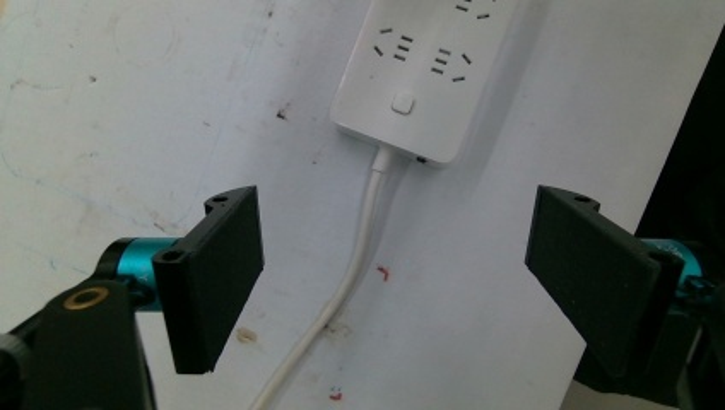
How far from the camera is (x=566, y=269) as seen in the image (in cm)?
9.4

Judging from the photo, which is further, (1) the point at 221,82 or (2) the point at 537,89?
(1) the point at 221,82

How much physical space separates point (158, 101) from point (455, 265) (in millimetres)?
253

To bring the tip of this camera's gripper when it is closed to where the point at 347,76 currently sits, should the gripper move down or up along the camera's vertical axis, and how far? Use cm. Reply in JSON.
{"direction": "up", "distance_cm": 9.0}

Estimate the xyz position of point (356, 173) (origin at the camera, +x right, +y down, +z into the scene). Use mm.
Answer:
(-4, -23, 266)

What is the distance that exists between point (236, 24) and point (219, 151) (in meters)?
0.095

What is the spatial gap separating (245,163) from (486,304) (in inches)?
7.91

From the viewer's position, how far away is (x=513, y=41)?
256 mm

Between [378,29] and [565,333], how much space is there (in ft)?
0.784

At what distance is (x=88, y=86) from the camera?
288 mm

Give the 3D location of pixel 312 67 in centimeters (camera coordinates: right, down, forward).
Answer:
(-3.7, -10.0, 27.0)

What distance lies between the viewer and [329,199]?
26.8 centimetres

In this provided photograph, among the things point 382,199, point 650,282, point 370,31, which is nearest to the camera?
point 650,282

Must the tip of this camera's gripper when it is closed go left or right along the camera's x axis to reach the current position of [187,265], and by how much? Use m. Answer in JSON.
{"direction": "left", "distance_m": 0.043}

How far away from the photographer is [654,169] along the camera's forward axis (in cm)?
24.8

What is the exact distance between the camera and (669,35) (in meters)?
0.246

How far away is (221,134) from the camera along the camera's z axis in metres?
0.277

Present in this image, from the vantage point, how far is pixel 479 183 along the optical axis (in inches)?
10.17

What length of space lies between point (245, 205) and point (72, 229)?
0.272 m

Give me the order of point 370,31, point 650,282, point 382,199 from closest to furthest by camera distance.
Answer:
1. point 650,282
2. point 370,31
3. point 382,199

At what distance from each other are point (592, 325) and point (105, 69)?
35.0cm

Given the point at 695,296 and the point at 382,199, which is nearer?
the point at 695,296

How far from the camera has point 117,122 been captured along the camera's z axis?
11.23 inches

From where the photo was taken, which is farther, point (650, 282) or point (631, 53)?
point (631, 53)

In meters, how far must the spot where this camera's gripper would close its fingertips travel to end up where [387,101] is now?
0.143

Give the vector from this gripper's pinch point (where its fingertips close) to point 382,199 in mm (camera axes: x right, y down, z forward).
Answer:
(4, -12, 151)

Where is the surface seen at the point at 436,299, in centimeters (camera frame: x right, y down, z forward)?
(5.2, 6.7, 26.1)
